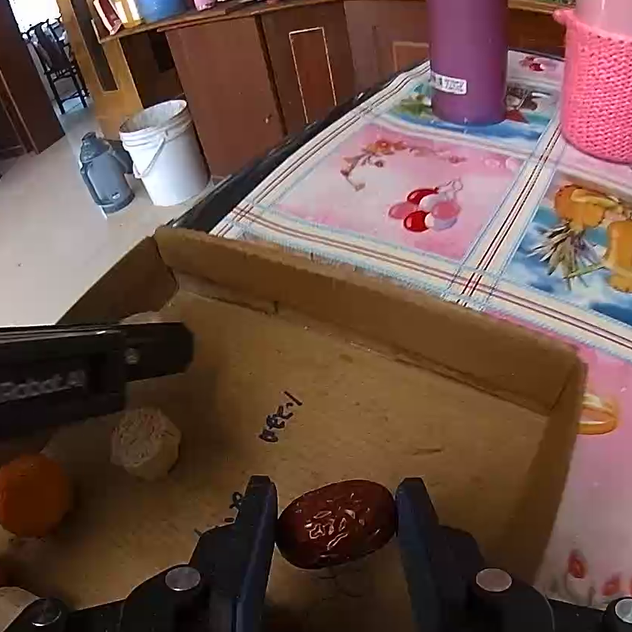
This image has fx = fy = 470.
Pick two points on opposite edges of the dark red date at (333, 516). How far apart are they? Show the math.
True size ≈ 2.1 cm
Opposite edges: (323, 486), (349, 563)
Size in the image = √((349 − 323)² + (563 − 486)²) = 81 px
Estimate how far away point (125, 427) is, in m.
0.166
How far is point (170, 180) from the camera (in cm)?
164.4
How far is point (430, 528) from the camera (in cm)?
9.0
